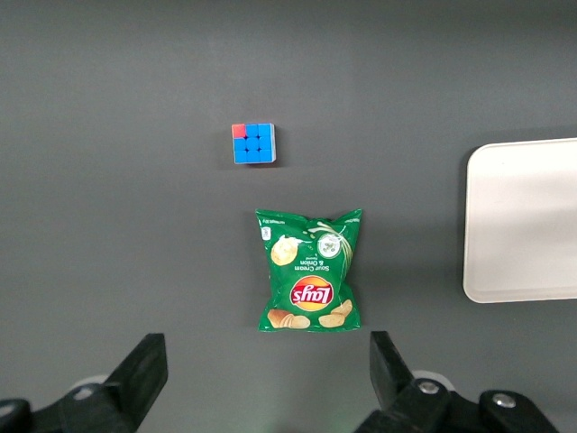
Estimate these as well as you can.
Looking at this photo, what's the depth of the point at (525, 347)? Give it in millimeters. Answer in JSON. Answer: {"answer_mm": 608}
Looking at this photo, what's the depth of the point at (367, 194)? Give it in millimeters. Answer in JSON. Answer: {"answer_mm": 554}
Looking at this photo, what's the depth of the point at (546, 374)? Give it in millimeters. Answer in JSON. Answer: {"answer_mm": 618}
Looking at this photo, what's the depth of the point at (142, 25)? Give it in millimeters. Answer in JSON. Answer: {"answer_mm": 506}
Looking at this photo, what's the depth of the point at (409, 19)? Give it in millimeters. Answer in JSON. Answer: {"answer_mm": 499}
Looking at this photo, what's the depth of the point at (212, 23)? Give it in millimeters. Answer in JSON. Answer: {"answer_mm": 504}
